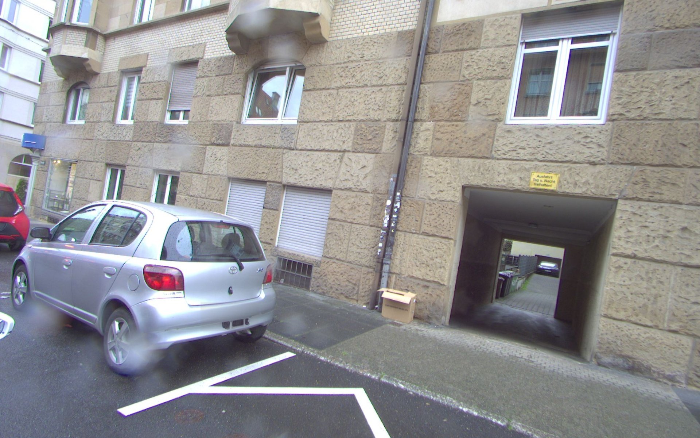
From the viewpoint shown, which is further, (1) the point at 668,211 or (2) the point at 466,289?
(2) the point at 466,289

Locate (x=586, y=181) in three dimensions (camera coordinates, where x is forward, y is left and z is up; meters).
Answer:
(5.28, -3.45, 0.67)

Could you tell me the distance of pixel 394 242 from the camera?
21.8 feet

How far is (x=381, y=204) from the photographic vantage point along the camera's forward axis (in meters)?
6.93

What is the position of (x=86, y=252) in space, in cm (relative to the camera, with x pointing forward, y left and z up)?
(363, 267, -23)

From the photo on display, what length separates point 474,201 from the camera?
26.3ft

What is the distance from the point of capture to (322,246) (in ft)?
25.2

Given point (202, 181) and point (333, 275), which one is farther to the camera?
point (202, 181)

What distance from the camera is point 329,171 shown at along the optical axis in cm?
759

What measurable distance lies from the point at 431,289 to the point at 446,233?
0.98m

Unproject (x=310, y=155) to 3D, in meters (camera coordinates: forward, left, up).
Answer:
(7.92, 0.92, 1.55)

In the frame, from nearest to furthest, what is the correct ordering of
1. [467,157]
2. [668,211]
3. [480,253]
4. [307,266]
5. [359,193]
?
[668,211] → [467,157] → [359,193] → [307,266] → [480,253]

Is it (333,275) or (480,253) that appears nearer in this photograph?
(333,275)

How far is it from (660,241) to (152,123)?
1265 centimetres

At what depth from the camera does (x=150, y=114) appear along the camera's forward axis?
11.3 m

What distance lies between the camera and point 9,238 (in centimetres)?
776

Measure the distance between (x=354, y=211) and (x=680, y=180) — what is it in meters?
4.96

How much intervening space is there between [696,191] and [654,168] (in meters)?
0.54

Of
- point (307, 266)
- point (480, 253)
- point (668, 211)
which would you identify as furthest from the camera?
point (480, 253)

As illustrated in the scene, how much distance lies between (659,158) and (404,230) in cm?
376

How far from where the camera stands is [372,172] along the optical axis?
709 centimetres

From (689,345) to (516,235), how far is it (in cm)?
1000

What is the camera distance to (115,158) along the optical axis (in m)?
12.2
